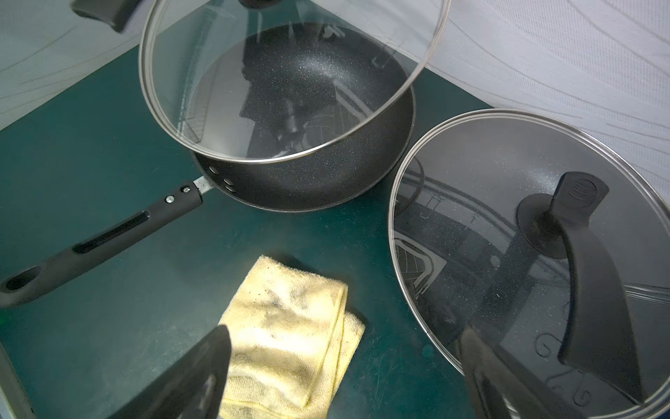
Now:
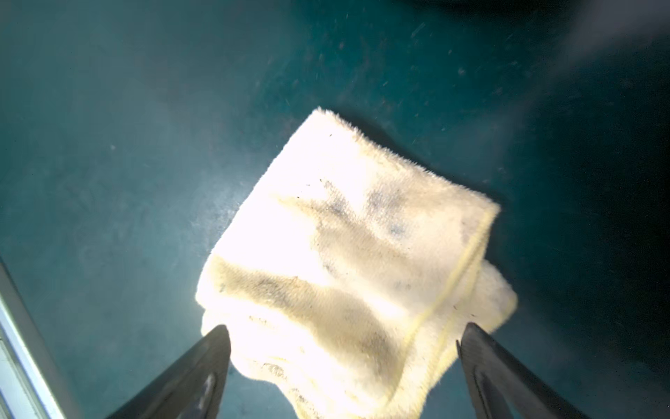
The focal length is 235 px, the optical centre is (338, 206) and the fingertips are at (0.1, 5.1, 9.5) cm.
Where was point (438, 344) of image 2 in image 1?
[334, 364]
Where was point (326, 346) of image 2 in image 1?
[273, 376]
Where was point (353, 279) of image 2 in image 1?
[286, 339]
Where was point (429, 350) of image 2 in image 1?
[330, 369]
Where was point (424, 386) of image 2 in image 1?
[330, 390]
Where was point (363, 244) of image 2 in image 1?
[289, 319]
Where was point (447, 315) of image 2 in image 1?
[335, 345]
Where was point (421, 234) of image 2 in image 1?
[315, 306]
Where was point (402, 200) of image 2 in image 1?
[306, 291]
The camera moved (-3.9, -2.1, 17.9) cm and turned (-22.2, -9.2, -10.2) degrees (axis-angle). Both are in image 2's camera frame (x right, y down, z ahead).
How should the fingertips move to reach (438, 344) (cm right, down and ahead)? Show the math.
Same point in image 1: (334, 364)
Lens distortion: small, but non-square pixels can throw off triangulation
Estimated depth ≈ 14.1 cm
Right of the camera ≈ 6.0 cm
Down from the camera ≈ 7.7 cm
Offset = (right, down, depth) − fingertips = (6.0, 7.7, 14.1) − (0.1, 5.1, 9.5) = (5.9, 2.6, 4.6) cm
Between the fingers? no
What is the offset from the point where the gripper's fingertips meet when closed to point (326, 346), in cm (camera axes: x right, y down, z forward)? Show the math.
Same point in image 1: (273, 376)
Lens distortion: small, but non-square pixels can throw off triangulation
Estimated depth ≈ 14.1 cm
Right of the camera ≈ -0.8 cm
Down from the camera ≈ 7.9 cm
Offset = (right, down, depth) − fingertips = (-0.8, 7.9, 14.1) − (0.1, 5.1, 9.5) = (-0.9, 2.8, 4.6) cm
Between the fingers? no
